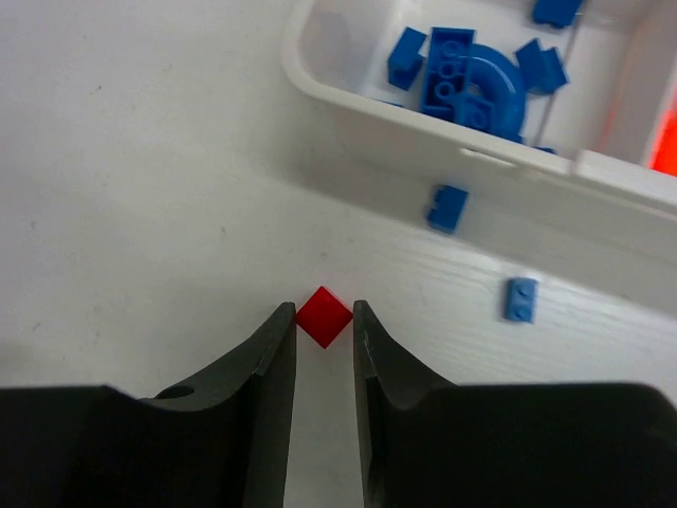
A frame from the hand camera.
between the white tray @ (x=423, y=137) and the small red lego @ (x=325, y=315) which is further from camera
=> The small red lego, by depth.
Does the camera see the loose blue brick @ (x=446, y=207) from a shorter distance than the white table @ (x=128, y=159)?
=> yes
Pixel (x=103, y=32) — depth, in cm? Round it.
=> 19 centimetres.
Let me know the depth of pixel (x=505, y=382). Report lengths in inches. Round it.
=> The depth is 6 inches.
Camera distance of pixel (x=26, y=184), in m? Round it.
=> Maybe 0.18 metres.
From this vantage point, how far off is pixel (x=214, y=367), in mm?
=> That's 88 millimetres.
